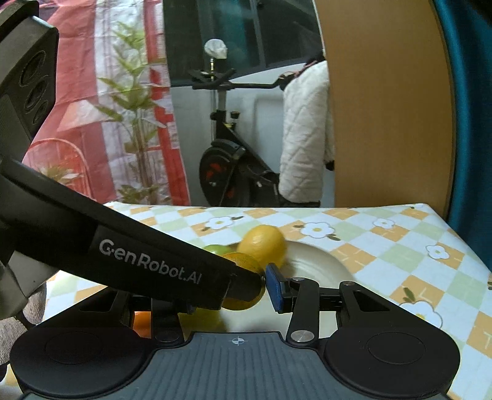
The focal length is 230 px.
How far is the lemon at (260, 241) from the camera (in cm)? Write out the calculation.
Real span ≈ 5.2 cm
Opposite edges: (247, 232), (284, 259)
Apparent span = sqrt((284 - 247)^2 + (259 - 232)^2) = 46 px
Distance = focal length * real span / apparent span = 230 * 5.2 / 46 = 26.0 cm
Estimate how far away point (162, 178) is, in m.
1.134
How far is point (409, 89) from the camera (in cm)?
32.5
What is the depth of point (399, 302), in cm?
18.1
